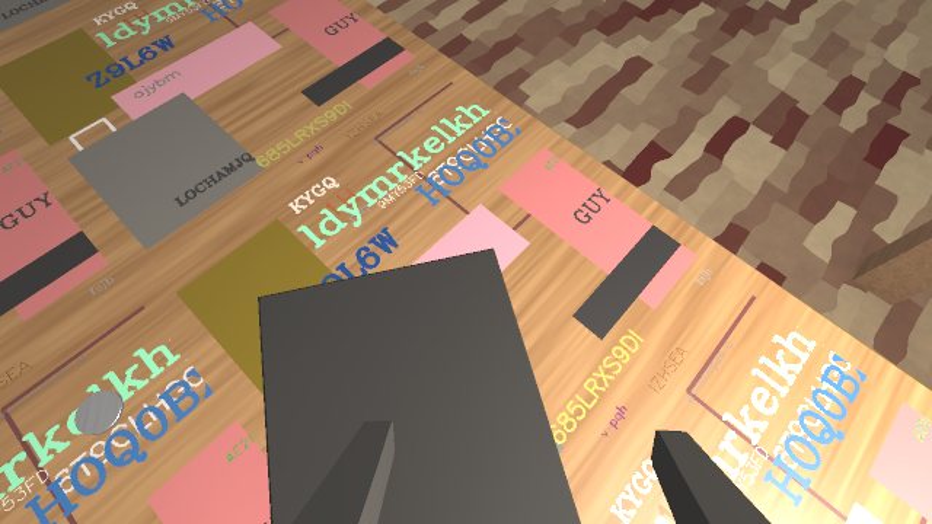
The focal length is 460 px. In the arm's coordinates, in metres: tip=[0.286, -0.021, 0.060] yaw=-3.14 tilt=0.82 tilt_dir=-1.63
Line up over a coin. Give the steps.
Coin: pixel (99, 412)
Where the gripper would land, going straight down: (511, 447)
Offset right in the image ~ -0.175 m
Offset up in the image ~ 0.014 m
Image right, in the arm's axes = (cos(yaw), sin(yaw)) = (cos(-3.14), sin(-3.14)) = (-1.000, -0.002)
Image up, in the arm's axes = (-sin(yaw), cos(yaw)) = (0.002, -1.000)
Move = offset right * image right + offset up * image up = -0.175 * (-1.000, -0.002) + 0.014 * (0.002, -1.000) = (0.175, -0.014) m
Goal = tip + move = (0.286, -0.021) + (0.175, -0.014) = (0.461, -0.035) m
Distance to move = sqrt(0.175**2 + (-0.014)**2) = 0.176 m
Lined up before moving (within 0.02 m)? 0.176 >= 0.02, so no
